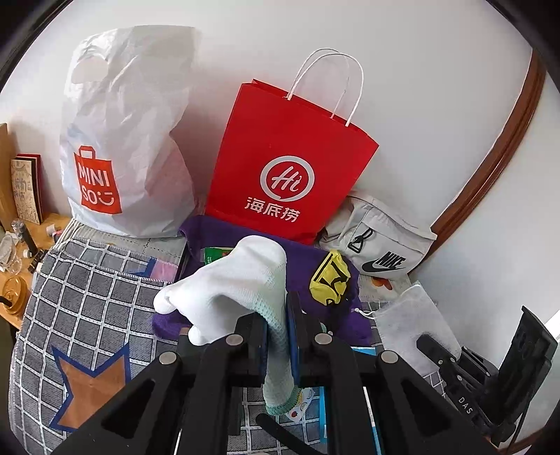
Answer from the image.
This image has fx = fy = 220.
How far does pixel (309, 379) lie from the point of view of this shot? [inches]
Around 2.4 inches.

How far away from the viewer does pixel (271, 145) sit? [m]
Depth: 0.285 metres.

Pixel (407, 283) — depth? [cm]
About 59.2 centimetres.

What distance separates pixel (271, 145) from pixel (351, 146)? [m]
approx 0.121 metres

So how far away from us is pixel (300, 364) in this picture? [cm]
Its depth is about 6.6 centimetres.

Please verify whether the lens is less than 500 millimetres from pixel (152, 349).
yes

